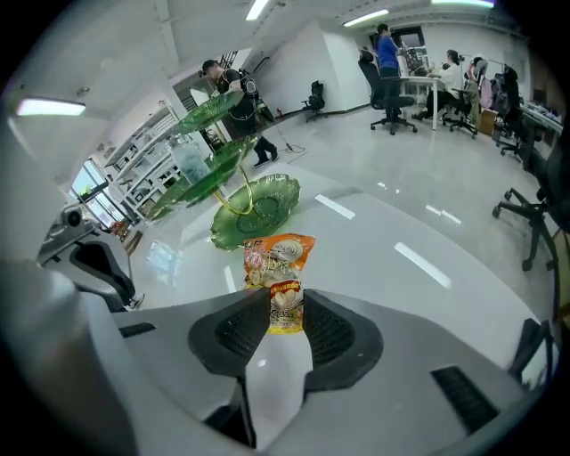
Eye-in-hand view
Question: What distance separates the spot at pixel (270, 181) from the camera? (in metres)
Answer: 0.372

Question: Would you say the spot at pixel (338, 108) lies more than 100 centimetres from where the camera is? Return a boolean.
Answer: true

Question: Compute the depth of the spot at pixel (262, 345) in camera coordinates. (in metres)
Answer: 0.149

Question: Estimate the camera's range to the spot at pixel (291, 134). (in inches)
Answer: 107.3

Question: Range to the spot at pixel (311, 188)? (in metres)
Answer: 0.341

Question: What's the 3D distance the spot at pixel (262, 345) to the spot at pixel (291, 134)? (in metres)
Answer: 3.367

